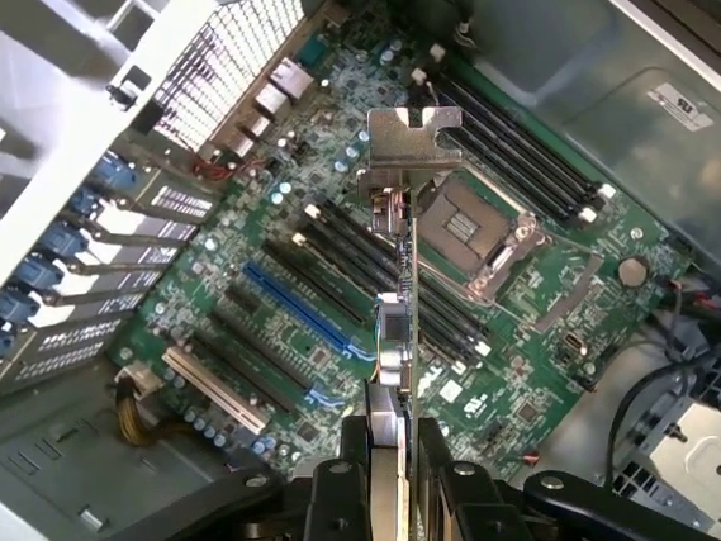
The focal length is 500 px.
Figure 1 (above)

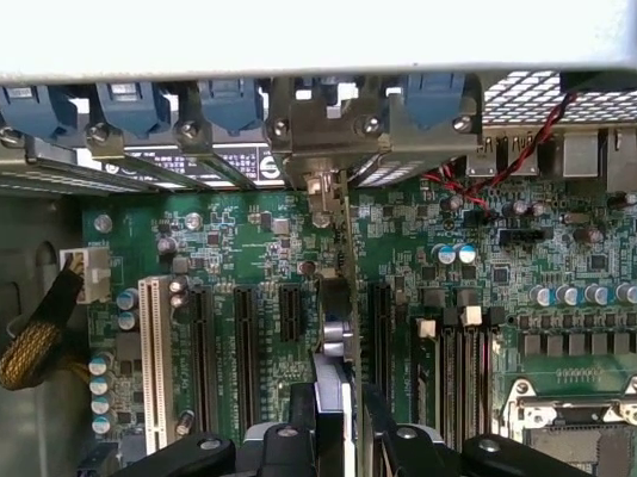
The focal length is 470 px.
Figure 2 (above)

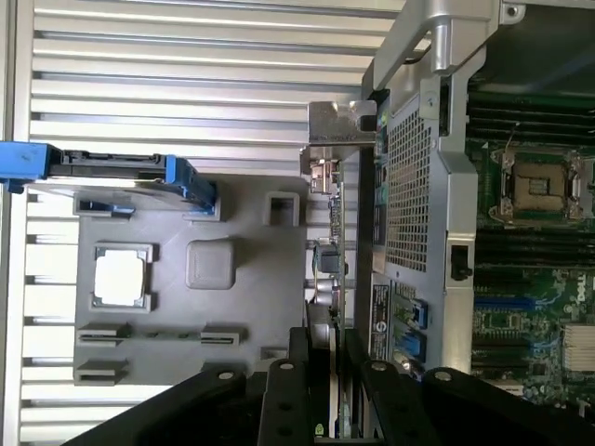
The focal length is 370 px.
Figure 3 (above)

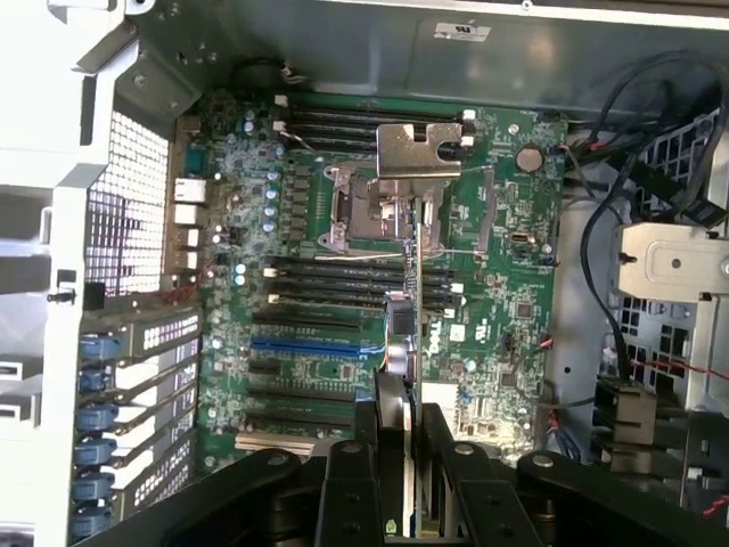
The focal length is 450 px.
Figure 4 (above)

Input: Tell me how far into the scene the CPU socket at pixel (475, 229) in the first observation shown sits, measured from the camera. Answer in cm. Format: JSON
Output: {"result_cm": 35.0}
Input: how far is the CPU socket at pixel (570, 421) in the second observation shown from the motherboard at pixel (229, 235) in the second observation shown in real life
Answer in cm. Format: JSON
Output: {"result_cm": 18.3}
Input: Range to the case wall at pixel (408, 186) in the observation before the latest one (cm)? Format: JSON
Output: {"result_cm": 26.6}
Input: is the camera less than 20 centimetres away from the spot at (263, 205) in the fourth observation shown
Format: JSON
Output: {"result": false}
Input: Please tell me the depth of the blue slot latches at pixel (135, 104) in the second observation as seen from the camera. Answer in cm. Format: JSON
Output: {"result_cm": 9.2}
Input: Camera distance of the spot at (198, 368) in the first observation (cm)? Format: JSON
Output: {"result_cm": 34.5}
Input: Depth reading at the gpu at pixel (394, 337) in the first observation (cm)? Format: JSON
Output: {"result_cm": 14.7}
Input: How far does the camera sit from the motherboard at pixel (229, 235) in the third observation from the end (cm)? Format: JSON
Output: {"result_cm": 21.6}
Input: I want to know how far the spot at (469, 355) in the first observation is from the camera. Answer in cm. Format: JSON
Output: {"result_cm": 34.2}
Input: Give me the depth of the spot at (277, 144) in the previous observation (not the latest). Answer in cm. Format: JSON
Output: {"result_cm": 36.5}
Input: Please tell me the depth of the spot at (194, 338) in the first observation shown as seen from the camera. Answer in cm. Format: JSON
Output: {"result_cm": 34.3}
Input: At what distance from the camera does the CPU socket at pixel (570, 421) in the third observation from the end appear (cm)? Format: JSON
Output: {"result_cm": 22.2}
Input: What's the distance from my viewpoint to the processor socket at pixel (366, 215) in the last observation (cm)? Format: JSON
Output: {"result_cm": 36.3}
